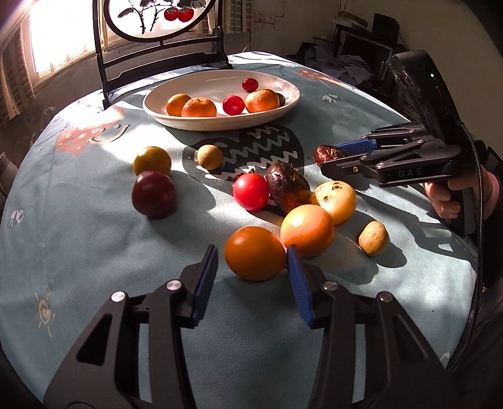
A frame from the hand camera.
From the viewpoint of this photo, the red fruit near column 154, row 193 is 138 mm away.
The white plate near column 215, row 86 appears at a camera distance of 342 mm.
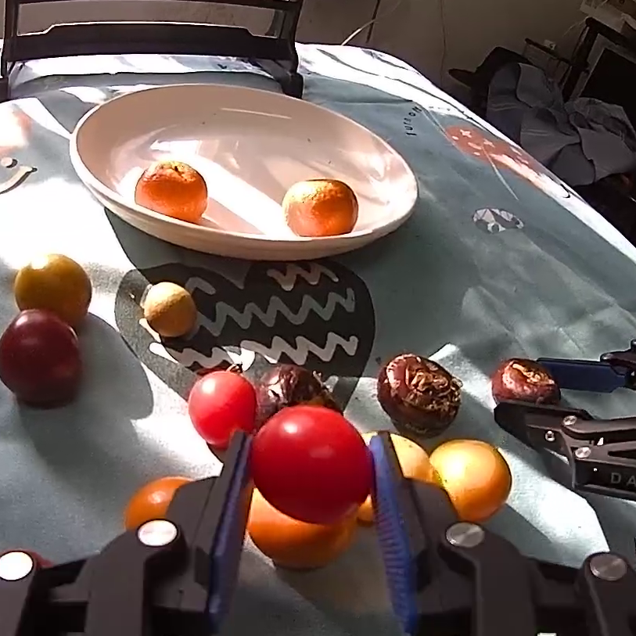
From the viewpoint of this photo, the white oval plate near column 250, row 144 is 391 mm away.
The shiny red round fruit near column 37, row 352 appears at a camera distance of 171 mm.
